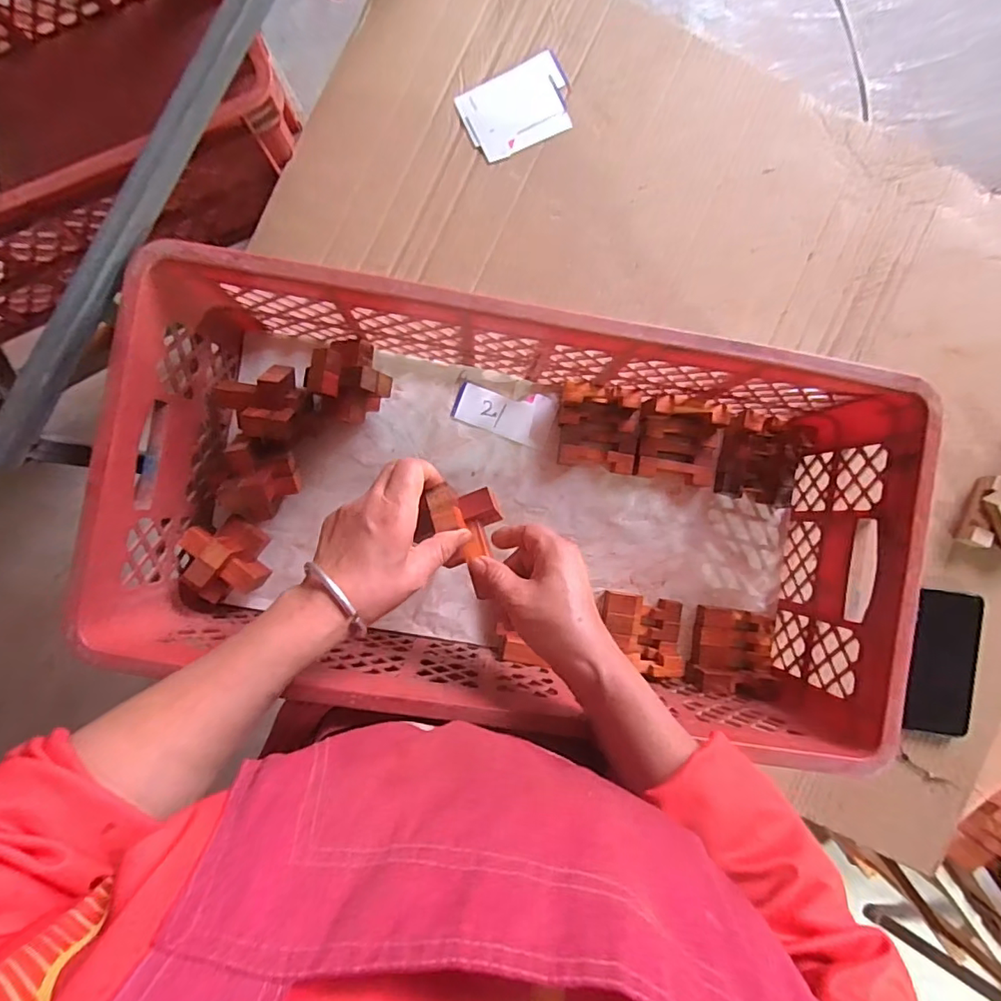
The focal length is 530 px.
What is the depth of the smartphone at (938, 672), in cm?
60.3
